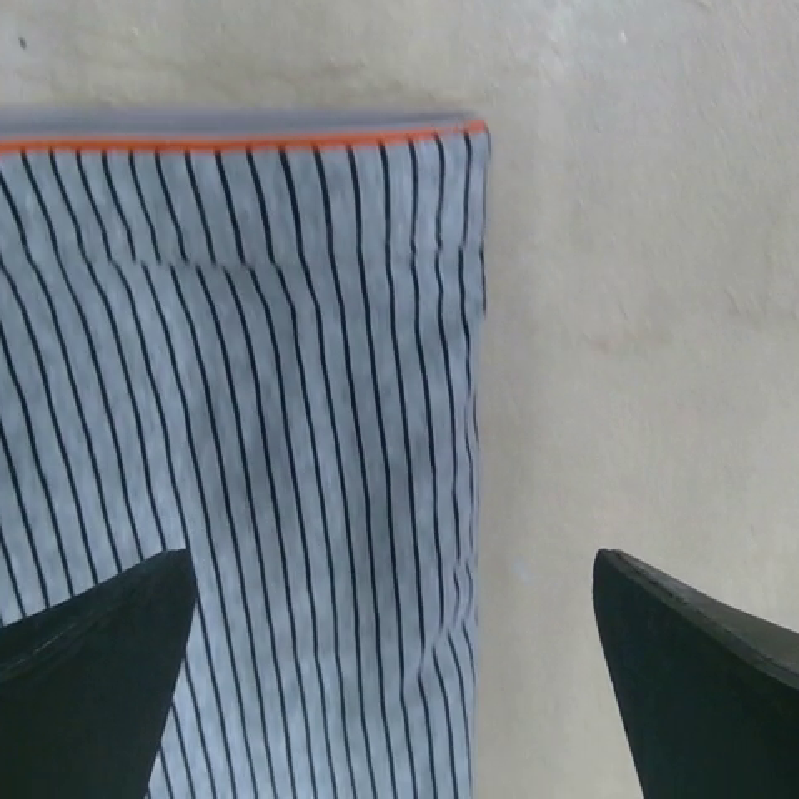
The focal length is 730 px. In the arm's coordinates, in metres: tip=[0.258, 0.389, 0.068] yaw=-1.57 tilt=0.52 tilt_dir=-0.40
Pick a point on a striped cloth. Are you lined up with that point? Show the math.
Striped cloth: at (114, 340)
Spot straight below the gripper: (350, 492)
Offset right in the image ≈ -0.057 m
Offset up in the image ≈ 0.044 m
Image right, in the arm's axes = (cos(yaw), sin(yaw)) = (cos(-1.57), sin(-1.57)) = (0.001, -1.000)
Image up, in the arm's axes = (-sin(yaw), cos(yaw)) = (1.000, 0.001)
Move = offset right × image right + offset up × image up = -0.057 × (0.001, -1.000) + 0.044 × (1.000, 0.001) = (0.044, 0.057) m
New position = tip + move = (0.258, 0.389) + (0.044, 0.057) = (0.302, 0.446) m
Length of the move = √(0.044² + 0.057²) = 0.072 m
Lined up (within 0.02 m)? 0.072 ≥ 0.02, so no
